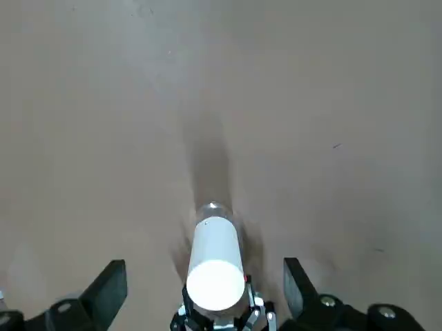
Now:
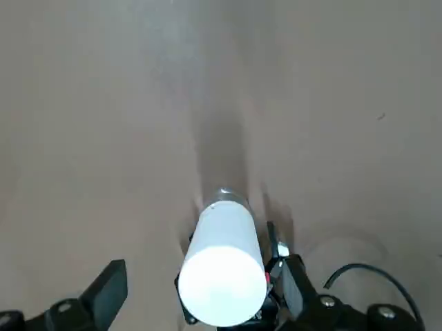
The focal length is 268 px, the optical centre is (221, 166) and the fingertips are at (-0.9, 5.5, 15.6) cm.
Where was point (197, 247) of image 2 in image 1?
[197, 259]
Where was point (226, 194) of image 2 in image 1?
[214, 208]
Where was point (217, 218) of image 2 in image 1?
[210, 234]
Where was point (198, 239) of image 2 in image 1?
[197, 252]
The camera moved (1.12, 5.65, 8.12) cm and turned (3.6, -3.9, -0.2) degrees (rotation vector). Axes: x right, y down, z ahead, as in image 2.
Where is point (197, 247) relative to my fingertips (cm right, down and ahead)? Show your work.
Match in image 1: (197, 259)
Lens distortion: small
Without the rotation = (197, 259) rotated by (-3.6, 3.9, 0.2) degrees = (215, 278)
Disparity in y = 278 - 247 = 31 px
Pixels from centre = 278 - 166 = 112 px
Depth = (focal length * move down - pixels from centre * move ahead) / disparity = (268 * 5.65 - 112 * 8.12) / 31 = (1514.2 - 909.44) / 31 = 604.76 / 31 = 19.5 cm
Right of the camera = (x - centre x) * depth / focal length = (197 - 221) * 19.5 / 268 = -1.7 cm
Down from the camera = (y - centre y) * depth / focal length = (247 - 166) * 19.5 / 268 = 5.9 cm
Offset = (right, down, depth) - fingertips = (-1.7, 5.9, 19.5) - (-0.9, 5.5, 15.6) = (-0.8, 0.4, 3.9) cm
Between the fingers? no
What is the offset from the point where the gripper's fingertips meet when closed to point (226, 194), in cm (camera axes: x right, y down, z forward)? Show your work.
Match in image 1: (214, 208)
Lens distortion: small
Without the rotation = (214, 208) rotated by (-3.6, 3.9, 0.2) degrees = (232, 225)
Disparity in y = 225 - 194 = 31 px
Pixels from centre = 225 - 166 = 59 px
Depth = (focal length * move down - pixels from centre * move ahead) / disparity = (268 * 5.65 - 59 * 8.12) / 31 = (1514.2 - 479.08) / 31 = 1035.12 / 31 = 33.4 cm
Right of the camera = (x - centre x) * depth / focal length = (226 - 221) * 33.4 / 268 = 0.6 cm
Down from the camera = (y - centre y) * depth / focal length = (194 - 166) * 33.4 / 268 = 3.5 cm
Offset = (right, down, depth) - fingertips = (0.6, 3.5, 33.4) - (-0.9, 5.5, 15.6) = (1.5, -2.0, 17.8) cm
Between the fingers? no
